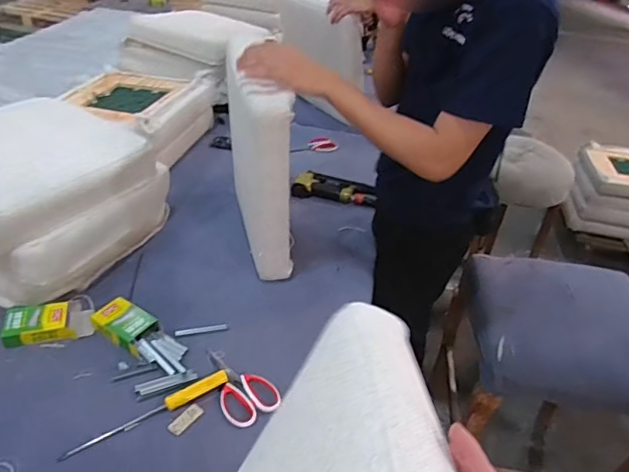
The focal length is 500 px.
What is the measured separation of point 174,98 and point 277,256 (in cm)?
74.9

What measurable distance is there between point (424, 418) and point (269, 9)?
7.203 ft

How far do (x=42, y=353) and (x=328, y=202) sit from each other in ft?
2.669

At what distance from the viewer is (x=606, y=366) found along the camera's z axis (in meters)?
1.166

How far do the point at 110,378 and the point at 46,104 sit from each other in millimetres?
771

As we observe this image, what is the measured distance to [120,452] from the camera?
2.562 ft

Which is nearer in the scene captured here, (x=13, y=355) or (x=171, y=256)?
(x=13, y=355)

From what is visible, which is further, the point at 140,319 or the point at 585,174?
the point at 585,174

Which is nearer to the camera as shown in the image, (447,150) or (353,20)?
(447,150)

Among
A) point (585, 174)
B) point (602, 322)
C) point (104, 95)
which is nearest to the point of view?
point (602, 322)

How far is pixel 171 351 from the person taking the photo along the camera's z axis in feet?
3.068

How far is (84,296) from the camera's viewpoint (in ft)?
3.443

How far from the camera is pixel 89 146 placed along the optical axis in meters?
1.077

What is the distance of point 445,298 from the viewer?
155.8 cm

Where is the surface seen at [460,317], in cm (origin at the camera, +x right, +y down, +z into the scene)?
(45.5, 25.6, 156.1)

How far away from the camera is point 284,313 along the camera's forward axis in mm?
1054

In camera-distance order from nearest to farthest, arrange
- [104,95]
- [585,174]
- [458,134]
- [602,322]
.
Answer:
[458,134] < [602,322] < [104,95] < [585,174]

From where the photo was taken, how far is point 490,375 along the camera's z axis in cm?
110.6

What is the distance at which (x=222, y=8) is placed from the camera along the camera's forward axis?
2361mm

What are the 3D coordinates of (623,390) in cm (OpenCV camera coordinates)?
(70.2, 35.0, 114.1)

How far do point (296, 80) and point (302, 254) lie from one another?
0.461 m

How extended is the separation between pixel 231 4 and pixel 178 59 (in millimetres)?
683

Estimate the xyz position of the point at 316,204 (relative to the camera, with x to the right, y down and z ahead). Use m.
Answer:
(0.006, -0.089, 1.412)
